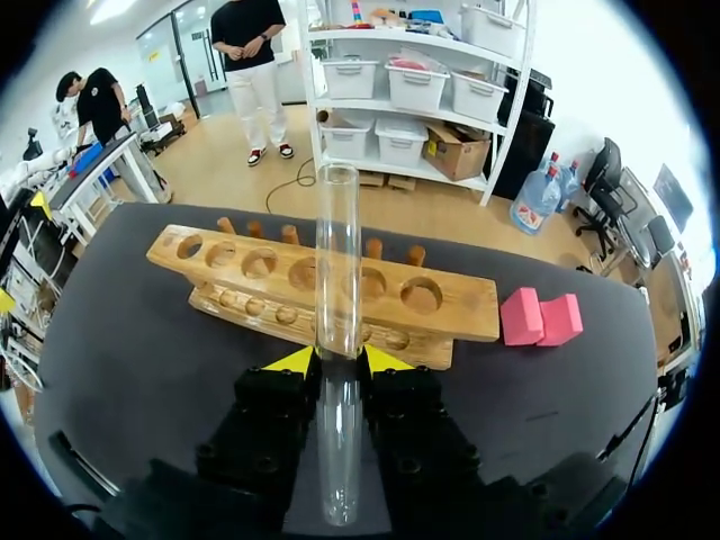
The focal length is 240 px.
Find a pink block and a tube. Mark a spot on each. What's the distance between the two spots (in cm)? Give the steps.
Pink block: at (521, 315), depth ≈ 15.8 cm
Tube: at (339, 252), depth ≈ 11.3 cm
Difference across the image ≈ 16.1 cm
Depth difference = 15.8 − 11.3 = 4.5 cm
Total distance = √(difference across the image² + depth difference²) = √(16.1² + 4.5²) = 16.7 cm
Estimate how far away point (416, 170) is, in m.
1.326
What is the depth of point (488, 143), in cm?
112.3
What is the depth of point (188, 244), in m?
0.145
